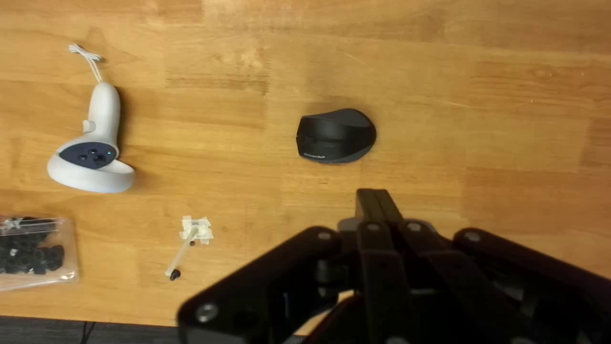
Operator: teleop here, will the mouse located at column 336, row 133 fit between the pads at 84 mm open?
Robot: Yes.
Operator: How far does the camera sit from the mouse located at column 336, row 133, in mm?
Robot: Approximately 435 mm.
